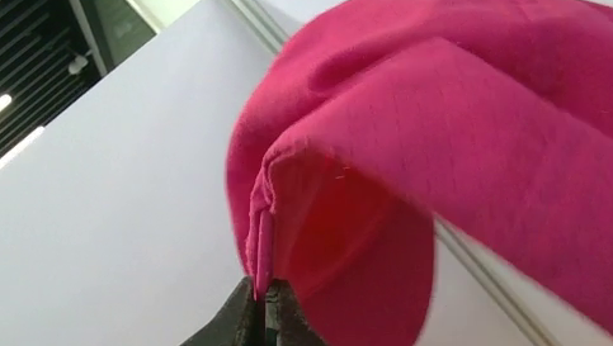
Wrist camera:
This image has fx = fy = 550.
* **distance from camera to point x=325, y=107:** 13.7 cm
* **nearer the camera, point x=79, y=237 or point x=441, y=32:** point x=441, y=32
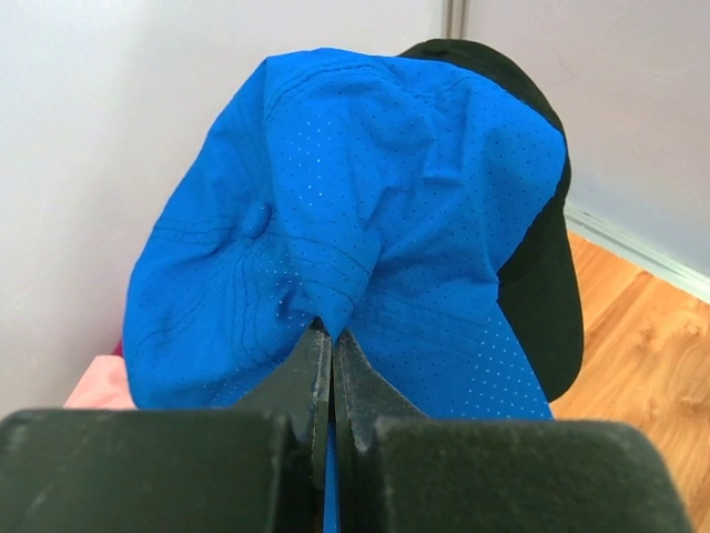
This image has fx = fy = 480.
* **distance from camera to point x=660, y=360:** 65.1 cm
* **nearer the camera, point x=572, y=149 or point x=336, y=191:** point x=336, y=191
